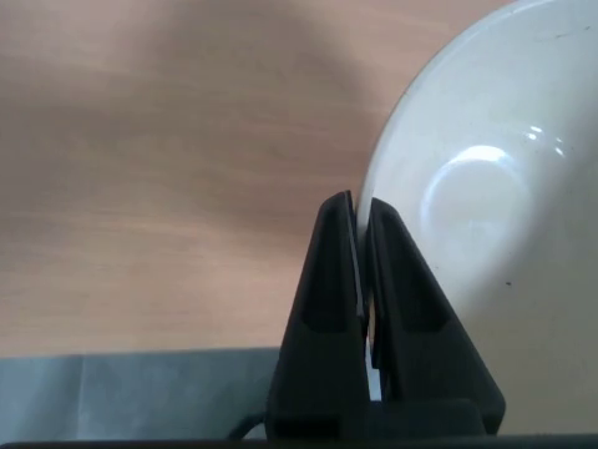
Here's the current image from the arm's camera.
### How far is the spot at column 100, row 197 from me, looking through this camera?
23.0 centimeters.

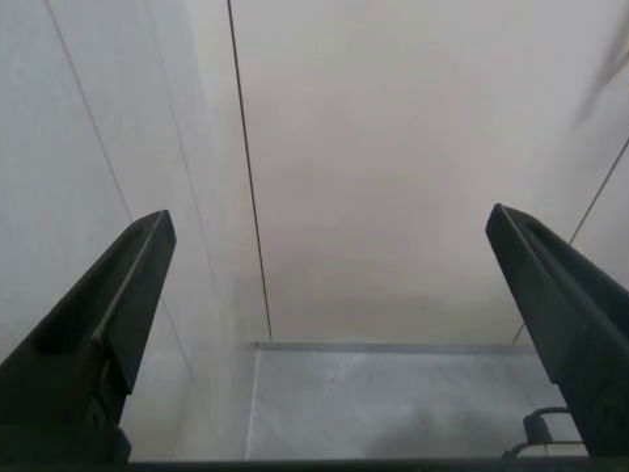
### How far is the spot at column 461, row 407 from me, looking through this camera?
77.9 centimeters.

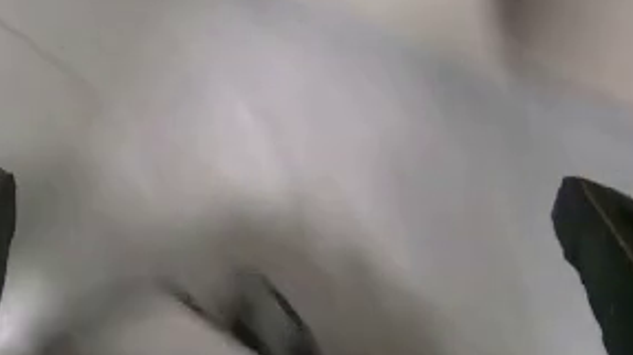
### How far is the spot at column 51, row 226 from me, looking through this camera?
98.6 centimeters.

